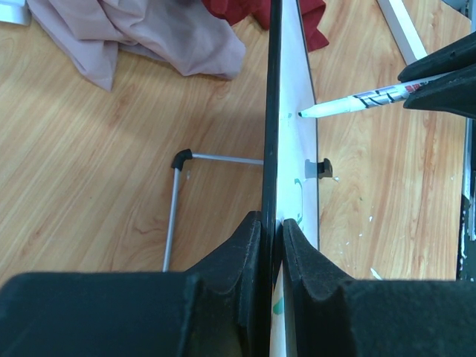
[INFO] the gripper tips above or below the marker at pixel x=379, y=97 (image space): Below
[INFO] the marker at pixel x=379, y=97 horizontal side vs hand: Right
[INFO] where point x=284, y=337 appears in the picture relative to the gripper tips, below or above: Below
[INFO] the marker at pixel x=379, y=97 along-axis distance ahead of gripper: 8 centimetres
